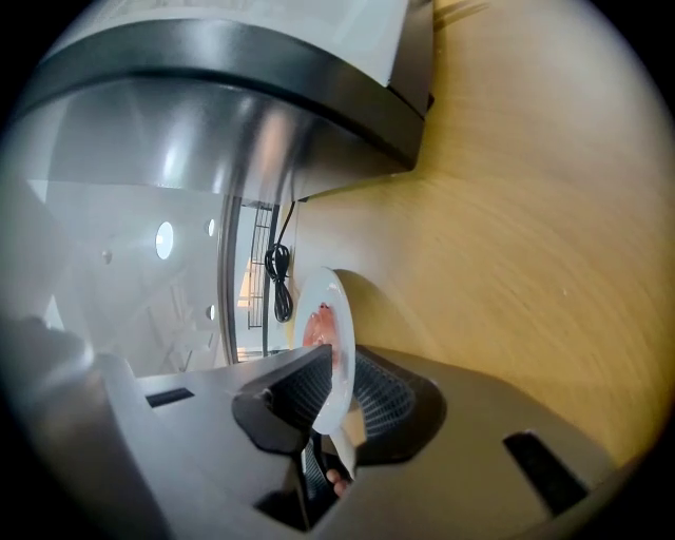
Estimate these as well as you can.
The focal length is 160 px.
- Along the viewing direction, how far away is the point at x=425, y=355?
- Looks like 0.073m.
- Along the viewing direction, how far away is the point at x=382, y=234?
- Looks like 0.108m.
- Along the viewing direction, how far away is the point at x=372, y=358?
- Looks like 0.089m.
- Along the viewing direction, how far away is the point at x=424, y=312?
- Looks like 0.078m.
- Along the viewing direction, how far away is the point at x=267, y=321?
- Looks like 0.807m.
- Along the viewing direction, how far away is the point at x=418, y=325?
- Looks like 0.080m.
